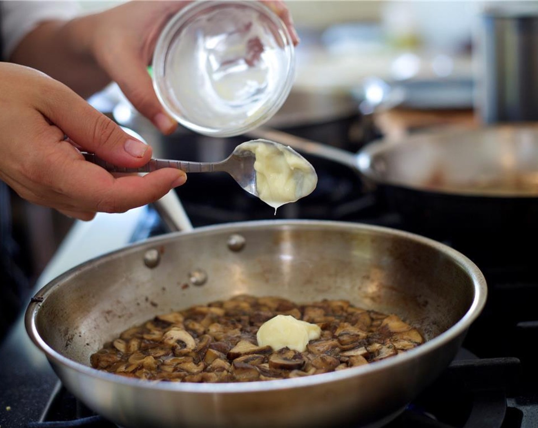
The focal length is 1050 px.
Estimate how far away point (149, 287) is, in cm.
71.0
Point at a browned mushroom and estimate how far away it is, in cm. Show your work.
Position in the image: (247, 349)
Edges: (228, 351), (270, 347)
Apparent span = √((270 − 228)² + (351 − 347)²) = 42 px
Physical span ≈ 2.5 cm
Distance from the camera = focal length × physical span ÷ apparent span = 1050 × 2.5 ÷ 42 = 62.5 cm
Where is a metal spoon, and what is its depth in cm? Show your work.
Position in the image: (229, 164)
Edges: (86, 160), (312, 168)
Apparent span = √((312 − 86)² + (168 − 160)²) = 226 px
Physical span ≈ 13.9 cm
Distance from the camera = focal length × physical span ÷ apparent span = 1050 × 13.9 ÷ 226 = 64.6 cm
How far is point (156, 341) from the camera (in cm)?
65.9
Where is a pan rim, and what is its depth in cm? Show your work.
Position in the image: (267, 384)
Edges: (28, 333), (486, 294)
Apparent span = √((486 − 28)² + (333 − 294)²) = 460 px
Physical span ≈ 23.3 cm
Distance from the camera = focal length × physical span ÷ apparent span = 1050 × 23.3 ÷ 460 = 53.2 cm
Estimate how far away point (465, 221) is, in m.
0.748
